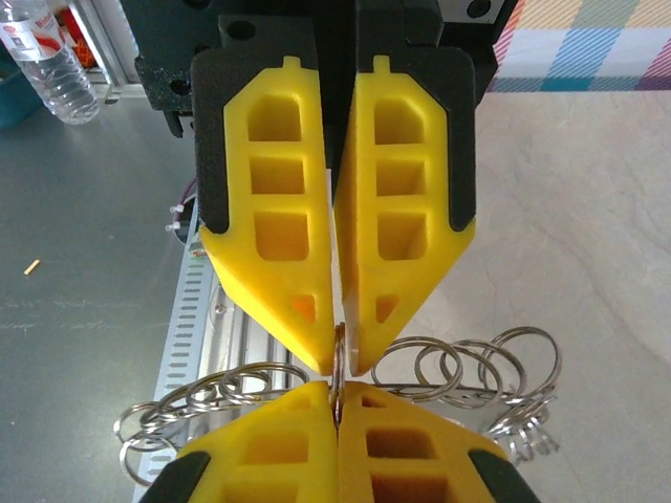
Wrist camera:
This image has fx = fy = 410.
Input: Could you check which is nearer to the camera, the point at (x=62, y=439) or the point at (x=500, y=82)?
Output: point at (x=62, y=439)
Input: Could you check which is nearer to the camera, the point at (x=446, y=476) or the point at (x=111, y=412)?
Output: point at (x=446, y=476)
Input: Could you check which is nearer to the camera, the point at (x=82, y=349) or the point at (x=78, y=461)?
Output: point at (x=78, y=461)
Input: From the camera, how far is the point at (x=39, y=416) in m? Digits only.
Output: 0.397
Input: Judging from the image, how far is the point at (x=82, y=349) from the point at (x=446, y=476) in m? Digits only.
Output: 0.474
